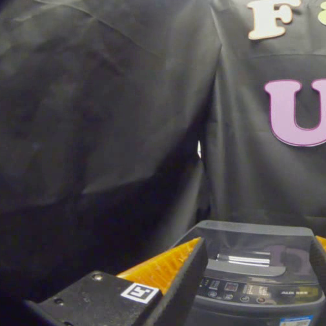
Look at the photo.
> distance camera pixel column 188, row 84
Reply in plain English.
The distance from the camera to pixel column 188, row 84 is 66.4 centimetres.
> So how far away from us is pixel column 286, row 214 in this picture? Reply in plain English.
From the viewpoint of this photo, pixel column 286, row 214 is 71.4 centimetres away.
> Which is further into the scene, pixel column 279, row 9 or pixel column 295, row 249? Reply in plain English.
Of pixel column 279, row 9 and pixel column 295, row 249, the camera is farther from pixel column 279, row 9.
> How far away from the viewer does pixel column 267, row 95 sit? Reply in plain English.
Measured from the camera, pixel column 267, row 95 is 73.0 centimetres away.
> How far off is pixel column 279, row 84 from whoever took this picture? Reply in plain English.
The depth of pixel column 279, row 84 is 68.5 centimetres.
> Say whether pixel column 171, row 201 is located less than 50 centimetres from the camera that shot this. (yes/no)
No.
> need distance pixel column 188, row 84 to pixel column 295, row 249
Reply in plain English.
The straight-line distance between pixel column 188, row 84 and pixel column 295, row 249 is 66.3 centimetres.
